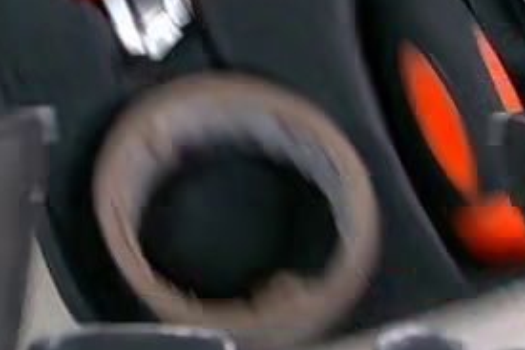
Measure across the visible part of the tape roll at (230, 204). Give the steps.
Physical size ≈ 5.8 cm
Edges: (94, 167), (381, 246)
Size in the image = √((381 - 94)² + (246 - 167)²) = 298 px
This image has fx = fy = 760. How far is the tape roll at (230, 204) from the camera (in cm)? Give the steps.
Distance = focal length · physical size / size in the image = 760 · 5.8 / 298 = 14.8 cm
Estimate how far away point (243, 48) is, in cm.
16.3
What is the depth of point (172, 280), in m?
0.150
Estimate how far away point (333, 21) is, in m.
0.162
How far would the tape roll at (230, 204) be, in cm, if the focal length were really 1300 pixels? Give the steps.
Distance = focal length · physical size / size in the image = 1300 · 5.8 / 298 = 25.3 cm
